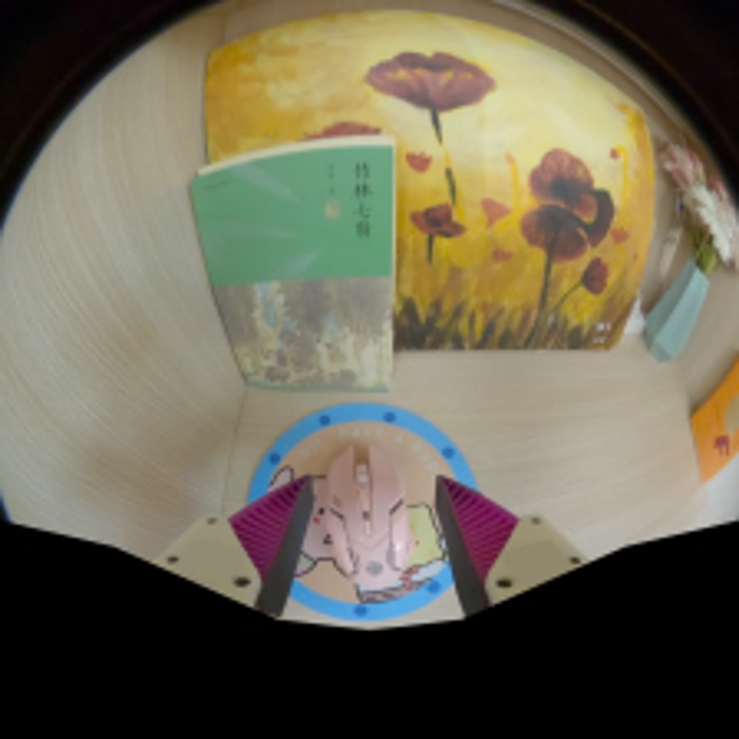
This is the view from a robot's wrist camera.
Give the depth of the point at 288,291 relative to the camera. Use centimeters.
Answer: 23.8
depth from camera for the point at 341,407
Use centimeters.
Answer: 29.9
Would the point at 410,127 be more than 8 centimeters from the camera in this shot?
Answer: yep
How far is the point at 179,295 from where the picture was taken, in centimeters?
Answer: 19.2
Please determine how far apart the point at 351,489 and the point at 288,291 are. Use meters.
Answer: 0.174
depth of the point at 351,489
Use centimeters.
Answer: 21.6
